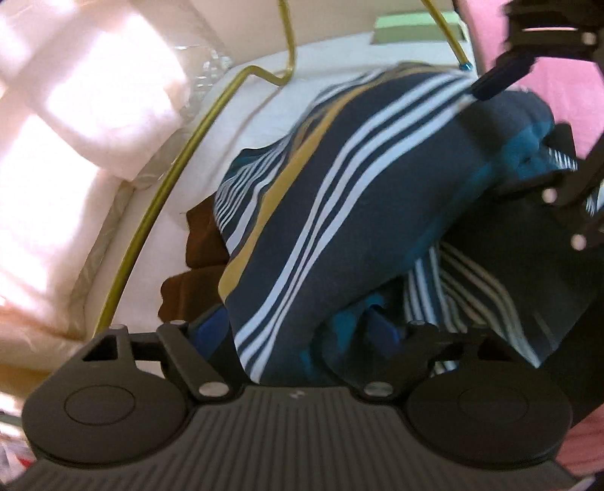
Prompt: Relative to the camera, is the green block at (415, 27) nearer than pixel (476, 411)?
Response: No

